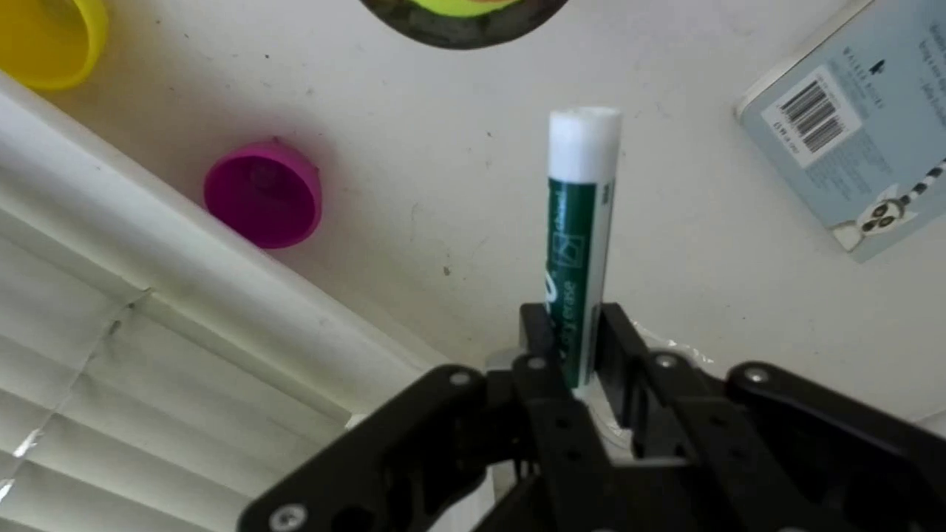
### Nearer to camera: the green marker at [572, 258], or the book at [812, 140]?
green marker

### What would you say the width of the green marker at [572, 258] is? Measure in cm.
1.6

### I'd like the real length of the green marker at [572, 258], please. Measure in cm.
8.1

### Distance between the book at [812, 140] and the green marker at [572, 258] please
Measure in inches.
9.6

